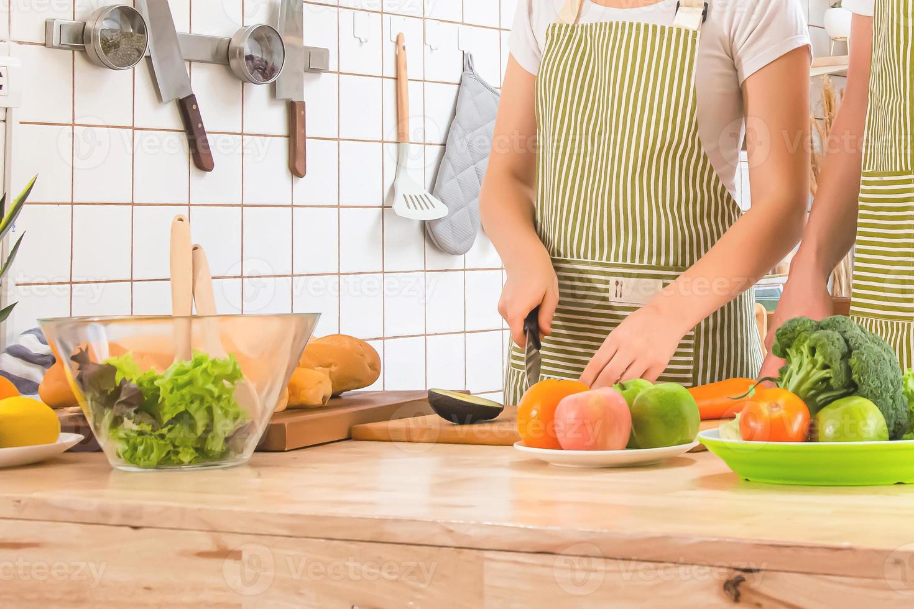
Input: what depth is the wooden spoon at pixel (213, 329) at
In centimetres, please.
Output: about 132 cm
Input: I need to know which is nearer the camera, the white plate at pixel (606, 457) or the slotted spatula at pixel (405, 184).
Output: the white plate
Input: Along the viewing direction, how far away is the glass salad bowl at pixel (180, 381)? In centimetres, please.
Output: about 130 cm
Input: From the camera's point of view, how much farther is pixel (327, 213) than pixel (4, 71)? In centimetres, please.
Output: about 64 cm
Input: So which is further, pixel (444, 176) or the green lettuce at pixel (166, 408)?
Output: pixel (444, 176)
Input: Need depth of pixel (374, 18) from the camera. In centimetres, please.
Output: about 298 cm
